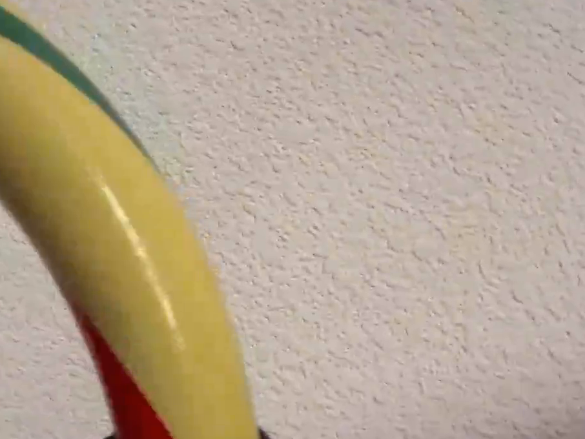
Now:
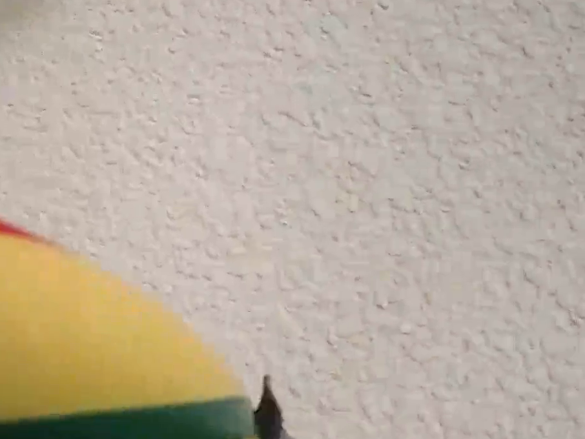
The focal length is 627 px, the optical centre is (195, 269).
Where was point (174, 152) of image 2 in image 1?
hidden
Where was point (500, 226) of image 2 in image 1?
[226, 176]
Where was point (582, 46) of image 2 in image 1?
[275, 35]
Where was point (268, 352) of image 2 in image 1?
hidden
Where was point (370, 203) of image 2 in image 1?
hidden
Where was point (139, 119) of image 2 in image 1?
out of view
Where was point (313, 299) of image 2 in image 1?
hidden
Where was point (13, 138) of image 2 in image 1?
out of view
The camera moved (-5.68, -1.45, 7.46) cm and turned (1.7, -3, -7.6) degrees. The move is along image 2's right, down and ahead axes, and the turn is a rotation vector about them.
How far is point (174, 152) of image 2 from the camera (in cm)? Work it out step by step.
In image 1: hidden, so can't triangulate
Depth by eye ~ 20.3 cm
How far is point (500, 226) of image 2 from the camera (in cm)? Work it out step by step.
In image 1: (226, 176)
Lens distortion: too large to triangulate
Depth by eye ~ 17.3 cm
